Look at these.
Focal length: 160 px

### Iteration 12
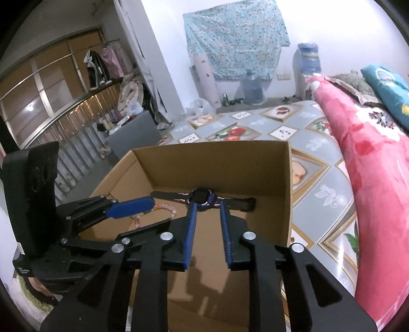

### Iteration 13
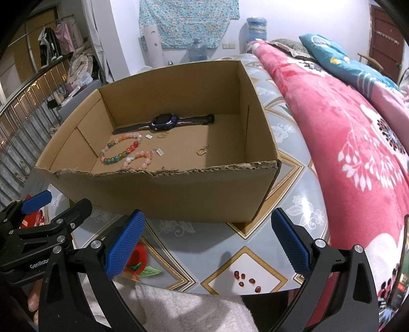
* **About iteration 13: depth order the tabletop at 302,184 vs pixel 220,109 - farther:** Pixel 220,109.
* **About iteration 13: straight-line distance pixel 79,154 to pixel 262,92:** 0.413m.
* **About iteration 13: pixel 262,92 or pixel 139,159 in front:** Pixel 139,159.
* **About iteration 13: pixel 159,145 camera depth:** 0.267m.
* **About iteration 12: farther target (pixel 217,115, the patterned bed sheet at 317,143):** Pixel 217,115.
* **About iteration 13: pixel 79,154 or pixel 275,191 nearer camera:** Pixel 275,191.
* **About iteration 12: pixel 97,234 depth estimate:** 0.212m.
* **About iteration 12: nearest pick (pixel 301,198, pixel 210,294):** Pixel 210,294.
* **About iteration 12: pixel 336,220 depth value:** 0.162m.
